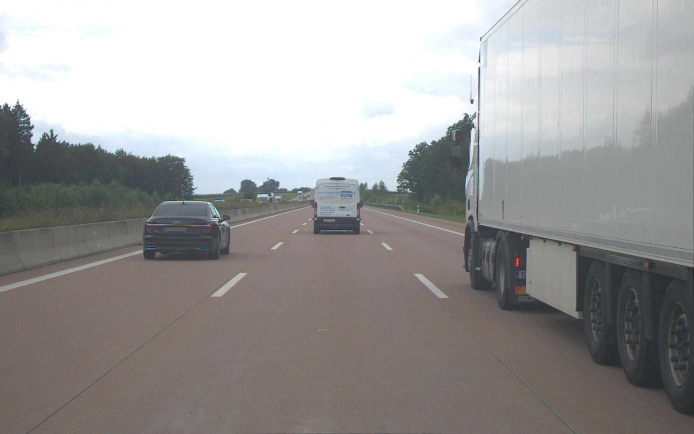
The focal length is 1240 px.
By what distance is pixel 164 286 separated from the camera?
2116 centimetres

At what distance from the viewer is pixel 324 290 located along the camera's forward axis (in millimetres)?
20420

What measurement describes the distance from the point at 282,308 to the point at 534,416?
8.57 meters

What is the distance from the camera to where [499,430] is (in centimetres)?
824

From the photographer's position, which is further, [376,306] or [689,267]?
[376,306]

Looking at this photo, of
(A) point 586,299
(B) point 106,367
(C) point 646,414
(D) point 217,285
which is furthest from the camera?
(D) point 217,285

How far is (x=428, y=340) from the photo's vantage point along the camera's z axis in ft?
43.8

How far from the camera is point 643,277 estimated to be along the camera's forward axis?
1006cm

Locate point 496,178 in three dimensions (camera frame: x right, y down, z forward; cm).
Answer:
(229, -52, 1864)

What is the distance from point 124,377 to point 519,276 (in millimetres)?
7266

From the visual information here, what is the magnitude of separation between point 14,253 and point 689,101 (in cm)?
1856

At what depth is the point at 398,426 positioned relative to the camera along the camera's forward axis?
27.2 ft

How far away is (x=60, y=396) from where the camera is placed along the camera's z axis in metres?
9.55

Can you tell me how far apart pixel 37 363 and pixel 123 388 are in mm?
1817

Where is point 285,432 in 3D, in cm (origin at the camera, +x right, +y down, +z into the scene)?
(-39, 143, 811)

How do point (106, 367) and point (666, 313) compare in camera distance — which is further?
point (106, 367)

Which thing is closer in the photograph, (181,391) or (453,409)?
(453,409)

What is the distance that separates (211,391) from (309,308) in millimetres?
7274

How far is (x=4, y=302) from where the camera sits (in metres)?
17.7

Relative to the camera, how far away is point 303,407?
9.08m

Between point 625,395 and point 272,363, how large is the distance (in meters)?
3.37

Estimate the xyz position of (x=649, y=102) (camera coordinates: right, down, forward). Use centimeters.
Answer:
(232, -83, 944)

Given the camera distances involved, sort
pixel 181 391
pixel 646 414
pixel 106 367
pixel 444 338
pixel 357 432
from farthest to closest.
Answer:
pixel 444 338
pixel 106 367
pixel 181 391
pixel 646 414
pixel 357 432
